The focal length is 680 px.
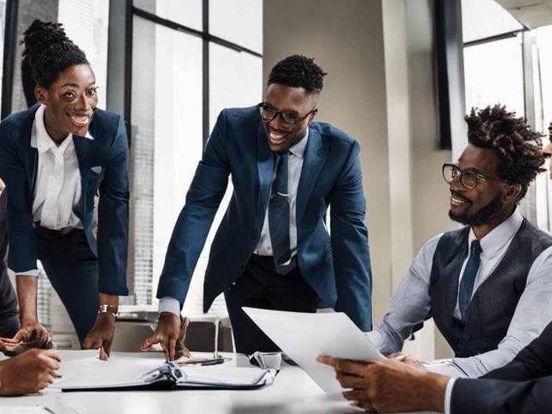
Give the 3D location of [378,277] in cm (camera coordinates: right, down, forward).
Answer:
(93, 65, 631)

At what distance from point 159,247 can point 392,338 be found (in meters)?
3.63

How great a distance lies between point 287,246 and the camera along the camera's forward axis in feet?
8.48

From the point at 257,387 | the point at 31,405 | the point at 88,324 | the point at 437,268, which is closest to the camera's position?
the point at 31,405

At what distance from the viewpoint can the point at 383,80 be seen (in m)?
6.33

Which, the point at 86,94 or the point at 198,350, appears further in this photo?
the point at 198,350

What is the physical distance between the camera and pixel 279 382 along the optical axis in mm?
1528

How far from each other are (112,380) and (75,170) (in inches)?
60.6

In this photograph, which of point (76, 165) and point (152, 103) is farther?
point (152, 103)

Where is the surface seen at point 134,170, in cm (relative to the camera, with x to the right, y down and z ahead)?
(-117, -31, 551)

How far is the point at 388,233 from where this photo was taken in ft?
20.5

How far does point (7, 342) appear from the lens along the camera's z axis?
2.22m

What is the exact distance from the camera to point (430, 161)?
22.3ft

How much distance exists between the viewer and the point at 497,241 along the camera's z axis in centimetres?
229

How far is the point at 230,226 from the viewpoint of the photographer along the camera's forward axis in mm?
2640

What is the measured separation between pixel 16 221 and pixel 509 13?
609 centimetres

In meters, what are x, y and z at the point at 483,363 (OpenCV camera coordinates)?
(0.53, 0.40, 1.78)

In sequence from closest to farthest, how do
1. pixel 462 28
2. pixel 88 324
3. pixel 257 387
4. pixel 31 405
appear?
pixel 31 405, pixel 257 387, pixel 88 324, pixel 462 28

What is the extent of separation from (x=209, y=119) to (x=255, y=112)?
3684 mm

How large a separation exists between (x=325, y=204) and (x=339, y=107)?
3.97 m

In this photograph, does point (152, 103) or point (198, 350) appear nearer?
point (198, 350)

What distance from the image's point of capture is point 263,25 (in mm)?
6939

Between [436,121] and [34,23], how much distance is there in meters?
4.76
